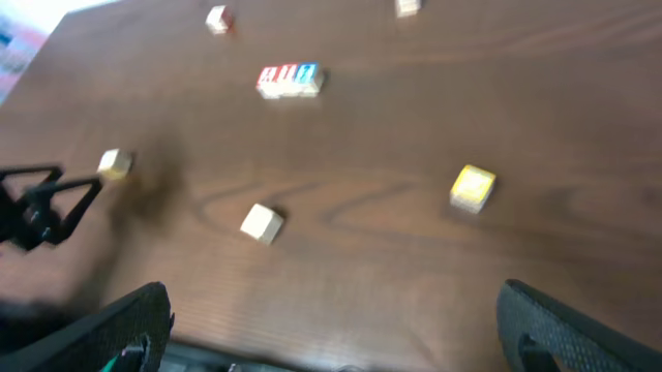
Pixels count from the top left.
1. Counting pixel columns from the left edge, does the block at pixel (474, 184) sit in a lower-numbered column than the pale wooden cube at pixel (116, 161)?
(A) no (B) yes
A
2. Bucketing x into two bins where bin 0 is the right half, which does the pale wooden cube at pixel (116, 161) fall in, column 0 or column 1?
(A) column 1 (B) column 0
A
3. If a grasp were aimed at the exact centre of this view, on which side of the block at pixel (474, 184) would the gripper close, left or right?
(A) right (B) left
B
